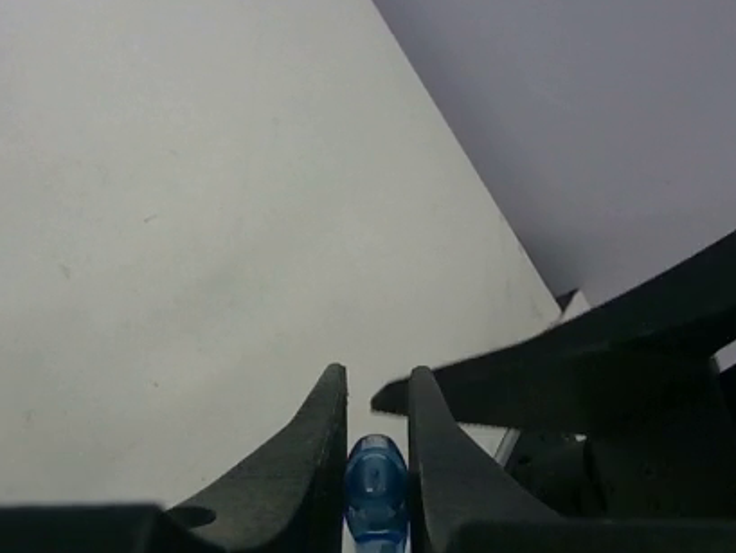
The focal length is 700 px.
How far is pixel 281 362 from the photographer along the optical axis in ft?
1.356

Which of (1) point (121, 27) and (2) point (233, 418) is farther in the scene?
(1) point (121, 27)

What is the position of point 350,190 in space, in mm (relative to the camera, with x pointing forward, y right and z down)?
(538, -13, -65)

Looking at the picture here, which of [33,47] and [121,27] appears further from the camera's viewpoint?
[121,27]

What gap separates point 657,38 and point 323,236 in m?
0.387

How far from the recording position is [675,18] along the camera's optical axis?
62.8 centimetres

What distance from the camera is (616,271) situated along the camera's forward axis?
2.419ft

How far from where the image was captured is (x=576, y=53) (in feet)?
2.219

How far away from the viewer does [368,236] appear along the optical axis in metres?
0.532

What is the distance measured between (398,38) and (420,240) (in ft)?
0.903

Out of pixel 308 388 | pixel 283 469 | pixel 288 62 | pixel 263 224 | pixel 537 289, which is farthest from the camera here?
pixel 537 289

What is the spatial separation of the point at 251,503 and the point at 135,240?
31.6cm

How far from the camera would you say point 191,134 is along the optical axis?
43.7 centimetres

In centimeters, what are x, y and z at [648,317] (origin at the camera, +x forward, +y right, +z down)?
(17.3, 7.1, 1.0)

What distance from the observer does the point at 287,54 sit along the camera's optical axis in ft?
1.805

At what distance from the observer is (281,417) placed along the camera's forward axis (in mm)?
397

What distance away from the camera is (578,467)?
48.3cm

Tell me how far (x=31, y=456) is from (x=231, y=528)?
25.8cm

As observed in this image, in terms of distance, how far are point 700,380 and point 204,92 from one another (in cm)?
36.8

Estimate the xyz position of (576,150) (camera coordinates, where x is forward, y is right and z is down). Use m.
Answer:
(0.710, 0.214, -0.129)

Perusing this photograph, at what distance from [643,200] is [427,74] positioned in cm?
26.1

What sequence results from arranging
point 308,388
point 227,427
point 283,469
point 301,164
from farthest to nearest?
point 301,164 → point 308,388 → point 227,427 → point 283,469

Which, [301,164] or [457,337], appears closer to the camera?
[301,164]
